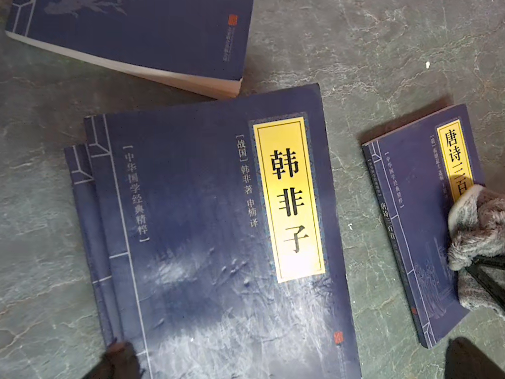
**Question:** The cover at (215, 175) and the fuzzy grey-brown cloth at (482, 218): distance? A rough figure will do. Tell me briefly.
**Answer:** About 259 mm apart.

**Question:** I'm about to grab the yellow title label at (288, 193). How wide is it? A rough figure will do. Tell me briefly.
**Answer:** About 29 mm, judging by the image.

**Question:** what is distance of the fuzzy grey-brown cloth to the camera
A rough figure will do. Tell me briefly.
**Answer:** Estimated at 314 mm.

